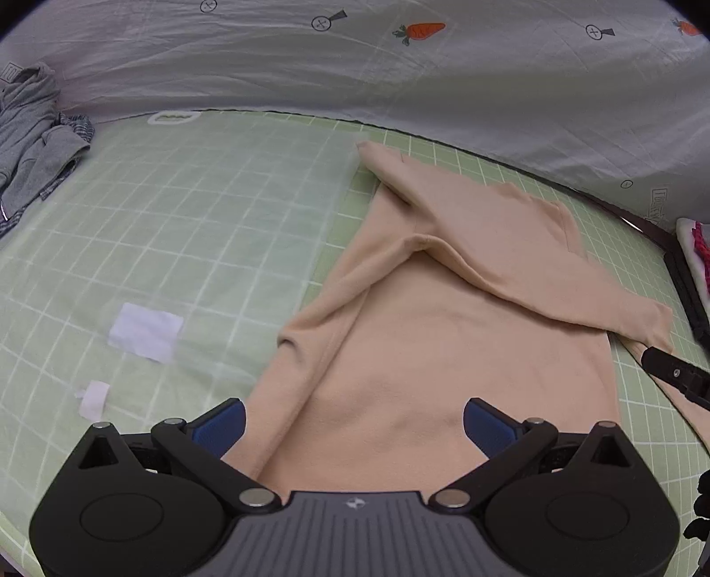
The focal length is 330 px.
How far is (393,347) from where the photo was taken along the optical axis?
24.0cm

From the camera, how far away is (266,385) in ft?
0.626

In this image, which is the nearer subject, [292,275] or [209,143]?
[292,275]

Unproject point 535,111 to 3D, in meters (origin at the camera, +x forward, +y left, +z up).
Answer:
(0.393, -0.294, 0.343)

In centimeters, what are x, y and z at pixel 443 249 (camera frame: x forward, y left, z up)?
(27.7, -7.8, 6.5)

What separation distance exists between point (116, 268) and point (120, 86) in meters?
0.438

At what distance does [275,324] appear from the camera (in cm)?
24.0

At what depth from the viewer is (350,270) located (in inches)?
10.13

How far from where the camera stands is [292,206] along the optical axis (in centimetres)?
31.4

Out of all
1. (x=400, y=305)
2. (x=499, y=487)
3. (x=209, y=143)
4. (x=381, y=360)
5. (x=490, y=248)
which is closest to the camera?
(x=499, y=487)

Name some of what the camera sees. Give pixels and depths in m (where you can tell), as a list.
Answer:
- green grid mat (187, 231): 0.275 m
- crumpled grey garment (31, 133)

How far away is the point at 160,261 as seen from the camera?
0.253 m

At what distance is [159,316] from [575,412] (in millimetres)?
356

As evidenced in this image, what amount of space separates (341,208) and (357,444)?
9.12 inches

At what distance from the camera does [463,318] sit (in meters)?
0.267

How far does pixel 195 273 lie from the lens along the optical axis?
0.252m
